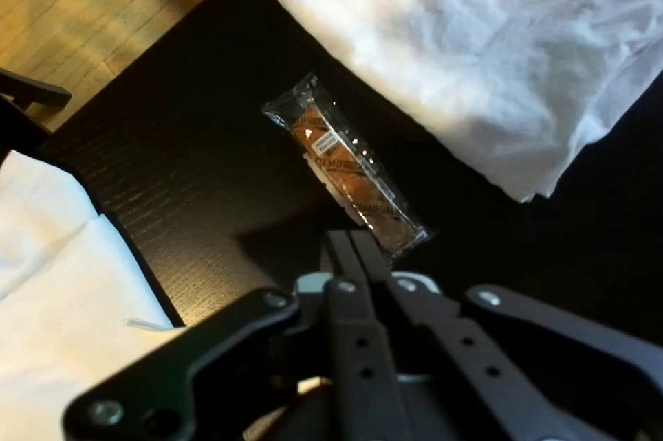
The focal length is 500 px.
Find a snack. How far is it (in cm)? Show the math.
Location: (345, 165)
Opposite edges: (287, 92), (406, 249)
Size in the image = √((406 − 287)² + (249 − 92)²) = 197 px
Real size ≈ 15.2 cm
Distance = focal length × real size ÷ size in the image = 500 × 15.2 ÷ 197 = 38.6 cm
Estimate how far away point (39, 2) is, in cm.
136.4
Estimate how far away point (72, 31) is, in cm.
134.9
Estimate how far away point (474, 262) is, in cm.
38.5
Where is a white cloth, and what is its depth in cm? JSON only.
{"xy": [513, 47], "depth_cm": 37.2}
